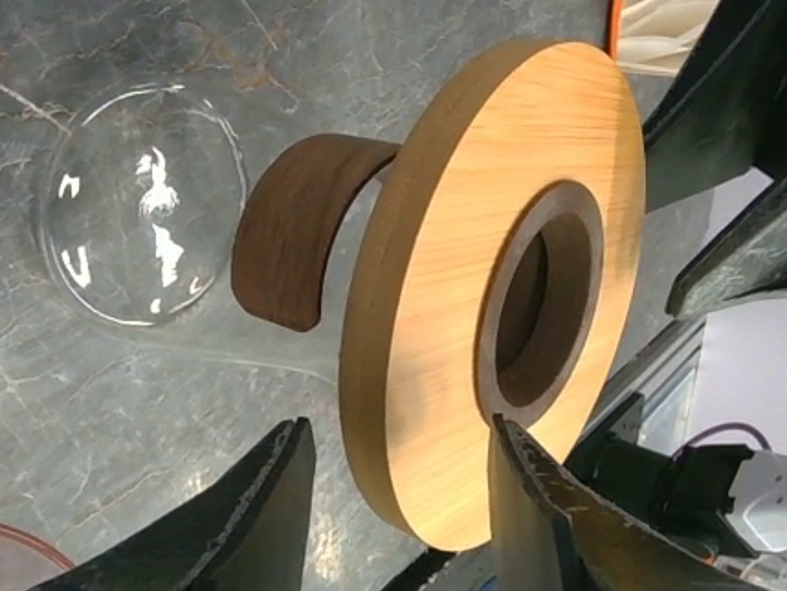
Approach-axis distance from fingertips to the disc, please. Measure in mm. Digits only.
32
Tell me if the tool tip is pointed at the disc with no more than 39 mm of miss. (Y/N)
Y
